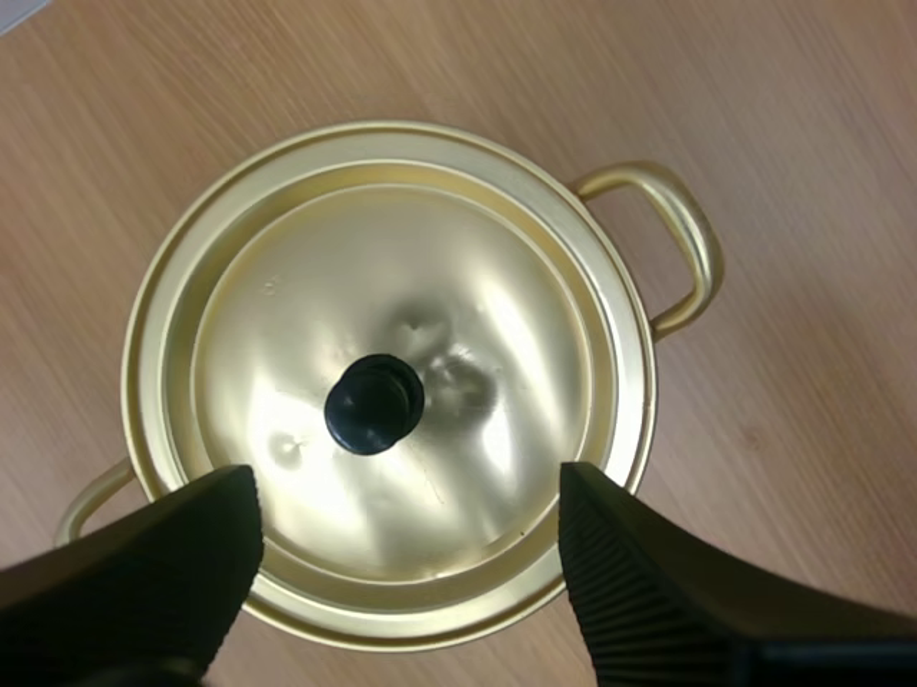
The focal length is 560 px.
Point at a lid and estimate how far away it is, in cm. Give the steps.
Pixel: (416, 271)
Opposite edges: (147, 271), (645, 466)
Size in pixels = sqrt((645 - 147)^2 + (466 - 271)^2) = 535 px
Physical size: about 17.1 cm
Distance from the camera = focal length * physical size / size in pixels = 560 * 17.1 / 535 = 17.9 cm
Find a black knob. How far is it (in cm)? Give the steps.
Pixel: (374, 407)
Opposite edges: (342, 373), (405, 436)
Size in pixels = sqrt((405 - 342)^2 + (436 - 373)^2) = 89 px
Physical size: about 2.5 cm
Distance from the camera = focal length * physical size / size in pixels = 560 * 2.5 / 89 = 15.7 cm
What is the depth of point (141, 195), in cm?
24.7
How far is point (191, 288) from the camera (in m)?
0.18
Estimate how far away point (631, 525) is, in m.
0.08
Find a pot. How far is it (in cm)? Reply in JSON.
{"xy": [139, 344], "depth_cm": 18.0}
